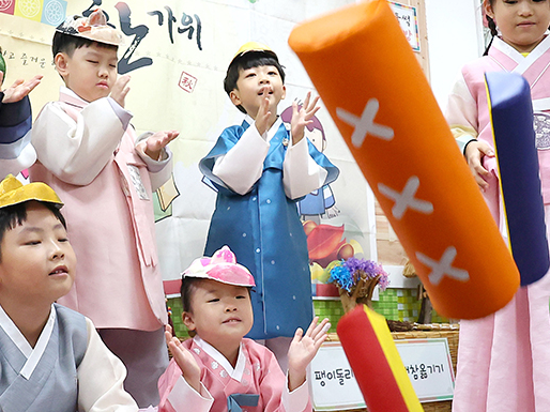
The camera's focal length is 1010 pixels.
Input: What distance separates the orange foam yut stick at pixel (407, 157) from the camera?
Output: 114 cm
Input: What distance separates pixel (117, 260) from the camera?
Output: 246 cm
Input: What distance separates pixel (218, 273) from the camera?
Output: 251 cm
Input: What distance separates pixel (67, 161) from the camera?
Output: 239 cm
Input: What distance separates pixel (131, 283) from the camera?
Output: 247 cm
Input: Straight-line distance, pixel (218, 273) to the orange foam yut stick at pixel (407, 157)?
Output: 139 cm
